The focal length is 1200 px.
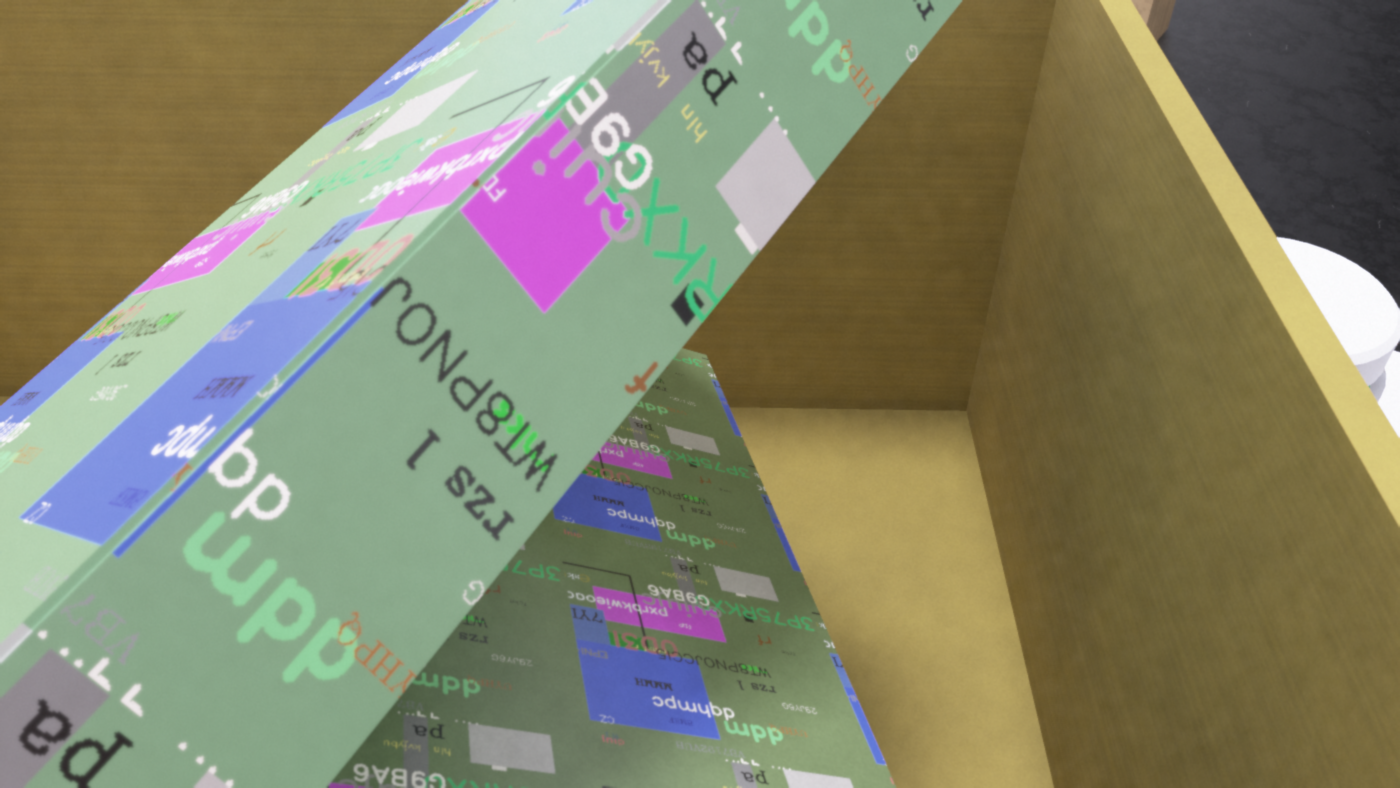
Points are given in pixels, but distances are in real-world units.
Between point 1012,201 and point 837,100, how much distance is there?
206 millimetres

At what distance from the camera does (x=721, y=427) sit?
317mm

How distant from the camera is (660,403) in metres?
0.314

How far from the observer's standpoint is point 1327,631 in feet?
0.598

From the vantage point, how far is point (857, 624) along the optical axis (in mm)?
357

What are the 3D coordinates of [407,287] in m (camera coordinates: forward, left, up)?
(0.134, 0.033, 0.012)

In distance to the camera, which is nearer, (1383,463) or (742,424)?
(1383,463)

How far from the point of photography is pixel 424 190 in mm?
152

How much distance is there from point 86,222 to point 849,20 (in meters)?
0.292

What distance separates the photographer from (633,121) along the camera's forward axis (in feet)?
0.505

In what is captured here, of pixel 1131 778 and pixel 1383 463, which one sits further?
pixel 1131 778

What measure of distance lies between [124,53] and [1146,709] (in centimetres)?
31.6

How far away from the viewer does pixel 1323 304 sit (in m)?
0.327

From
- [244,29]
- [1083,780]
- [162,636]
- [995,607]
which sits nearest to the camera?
[162,636]

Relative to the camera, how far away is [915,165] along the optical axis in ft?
1.187

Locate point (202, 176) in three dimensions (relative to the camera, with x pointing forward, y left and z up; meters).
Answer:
(0.366, 0.152, 0.066)

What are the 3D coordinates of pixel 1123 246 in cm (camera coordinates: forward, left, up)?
(27.2, -9.6, 3.3)

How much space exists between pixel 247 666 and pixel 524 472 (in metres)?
0.037

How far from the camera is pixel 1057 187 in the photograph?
0.323m

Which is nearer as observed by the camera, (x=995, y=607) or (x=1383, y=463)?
(x=1383, y=463)

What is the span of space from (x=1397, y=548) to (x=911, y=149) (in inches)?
8.57

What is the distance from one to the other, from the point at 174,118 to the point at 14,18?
47 mm

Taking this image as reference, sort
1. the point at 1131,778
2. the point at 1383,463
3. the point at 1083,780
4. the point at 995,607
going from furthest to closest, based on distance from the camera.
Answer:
the point at 995,607 → the point at 1083,780 → the point at 1131,778 → the point at 1383,463
